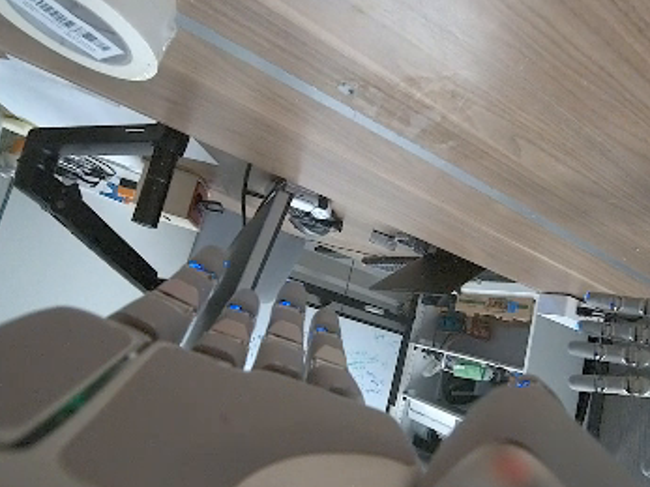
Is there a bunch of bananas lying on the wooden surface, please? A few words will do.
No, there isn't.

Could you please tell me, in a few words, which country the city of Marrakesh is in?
It's in Morocco.

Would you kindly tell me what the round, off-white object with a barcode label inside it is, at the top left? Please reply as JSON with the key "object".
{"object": "roll of tape"}

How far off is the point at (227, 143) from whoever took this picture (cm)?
57.8 centimeters

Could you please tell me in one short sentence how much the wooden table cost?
I'm sorry, but the photo can't show what the table cost.

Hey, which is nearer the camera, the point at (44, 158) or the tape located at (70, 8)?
the tape located at (70, 8)

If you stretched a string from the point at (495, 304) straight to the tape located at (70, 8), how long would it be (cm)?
193.7 centimeters

